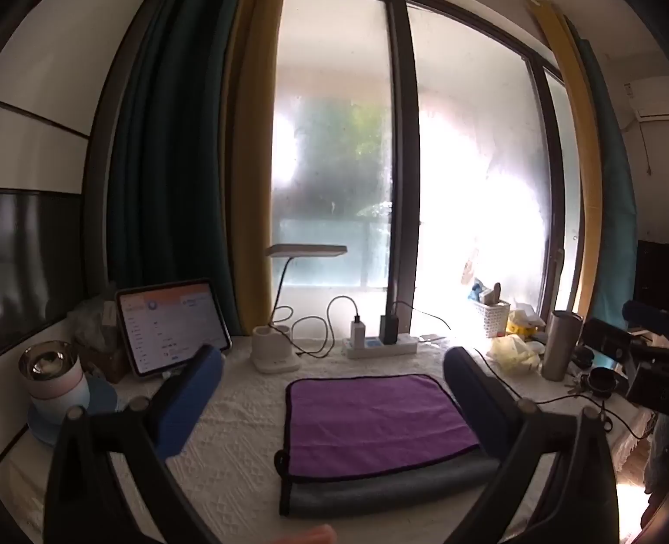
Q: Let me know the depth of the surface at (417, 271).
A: 83.7 centimeters, roughly.
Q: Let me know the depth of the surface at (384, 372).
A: 55.3 centimeters, roughly.
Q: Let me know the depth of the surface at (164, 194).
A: 53.9 centimeters, roughly.
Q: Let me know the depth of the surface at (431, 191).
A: 80.0 centimeters, roughly.
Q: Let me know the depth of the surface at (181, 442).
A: 6.5 centimeters, roughly.
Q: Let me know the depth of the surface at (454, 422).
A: 36.1 centimeters, roughly.
